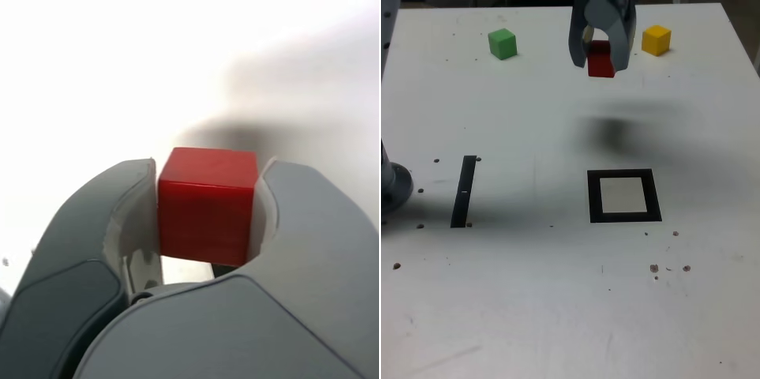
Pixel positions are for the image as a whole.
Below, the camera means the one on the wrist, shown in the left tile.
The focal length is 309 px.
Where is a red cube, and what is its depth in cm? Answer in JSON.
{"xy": [207, 205], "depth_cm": 11.5}
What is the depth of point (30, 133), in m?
0.271
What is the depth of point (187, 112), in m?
0.238
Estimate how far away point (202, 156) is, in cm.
13.7
